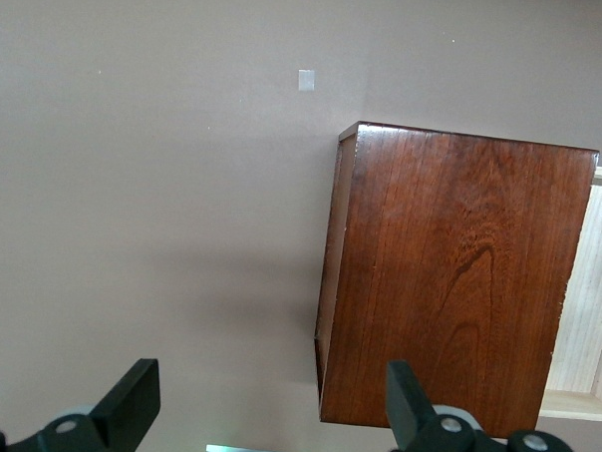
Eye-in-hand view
| farther from viewpoint pixel (x=517, y=311) vs pixel (x=221, y=441) | pixel (x=221, y=441) |
| range to pixel (x=97, y=75) (millimetres) | 583 |
| pixel (x=589, y=429) distance from lens (millimetres) | 685 |
| pixel (x=64, y=206) vs pixel (x=527, y=337) farther | pixel (x=64, y=206) |
| pixel (x=517, y=311) / pixel (x=221, y=441) distance (millimetres) | 541 |
